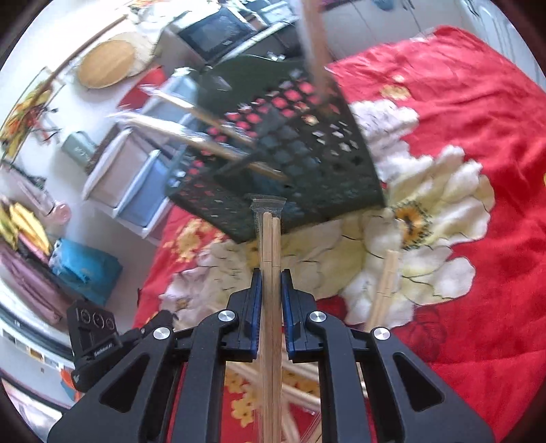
**Question:** depth from camera for pixel (384,263)
Answer in a sentence.
**Answer:** I'd estimate 133 mm.

**Question:** What's the z-distance of pixel (269,160) from the camera? Tell me briefly.
**Answer:** 138 mm or so.

**Question:** Measure pixel (110,318) to pixel (288,112), straight line. Tell me briefly.
**Answer:** About 364 mm apart.

**Question:** Using depth, how far is pixel (384,263) from pixel (269,160)? Answer in a sentence.
**Answer:** My estimate is 108 mm.

